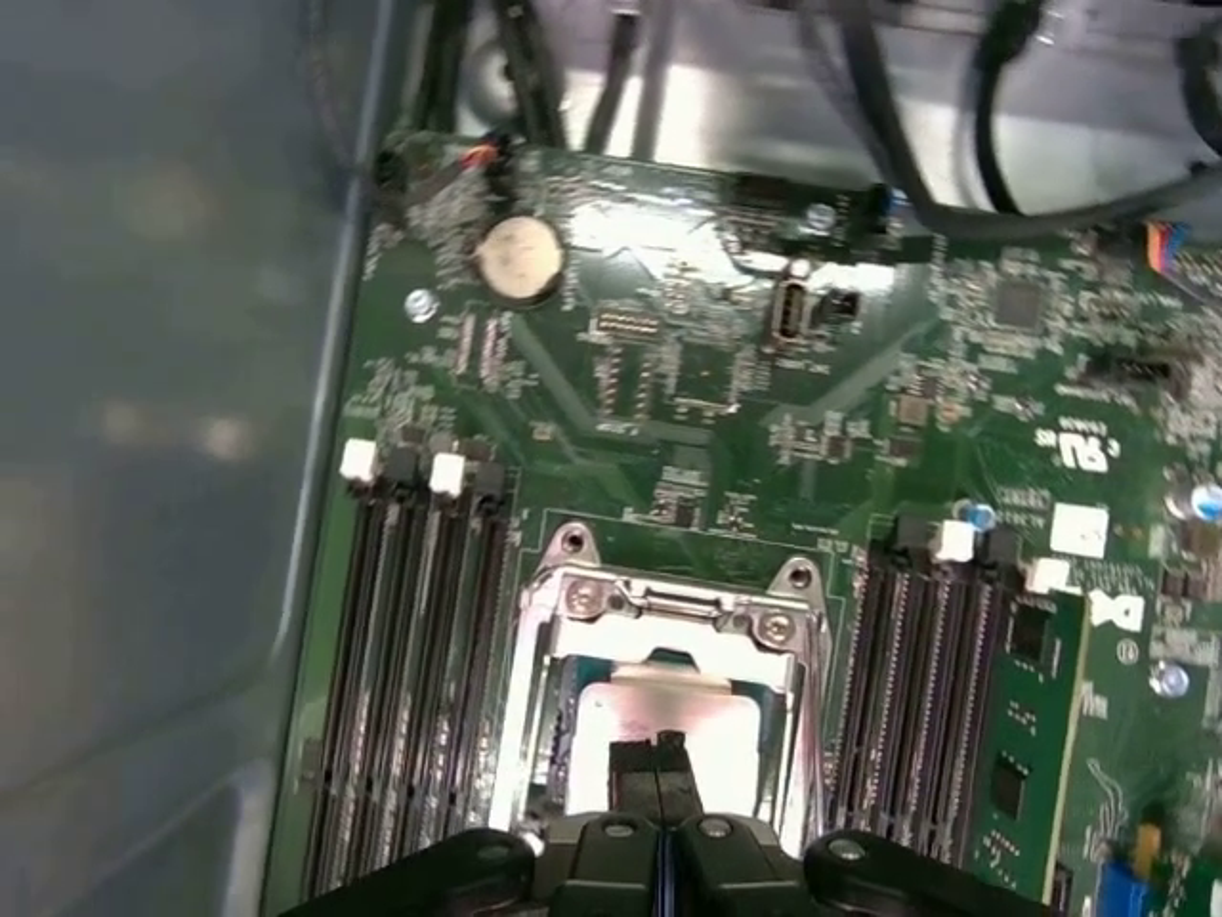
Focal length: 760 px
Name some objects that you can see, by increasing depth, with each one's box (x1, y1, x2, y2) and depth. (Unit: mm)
- black cable: [829, 0, 1222, 241]; 135 mm
- black memory slot: [951, 583, 1010, 867]; 178 mm
- black memory slot: [913, 567, 972, 856]; 179 mm
- black memory slot: [882, 579, 947, 844]; 180 mm
- black memory slot: [863, 571, 924, 837]; 181 mm
- black memory slot: [832, 546, 901, 827]; 181 mm
- black memory slot: [304, 495, 388, 898]; 182 mm
- black memory slot: [395, 495, 470, 856]; 183 mm
- black memory slot: [330, 501, 409, 888]; 183 mm
- black memory slot: [349, 491, 426, 877]; 183 mm
- black memory slot: [443, 506, 508, 835]; 184 mm
- green motherboard: [265, 136, 1222, 915]; 185 mm
- black cable: [974, 0, 1044, 214]; 191 mm
- black cable: [491, 0, 567, 149]; 198 mm
- black cable: [584, 11, 640, 153]; 204 mm
- black cable: [411, 0, 474, 134]; 205 mm

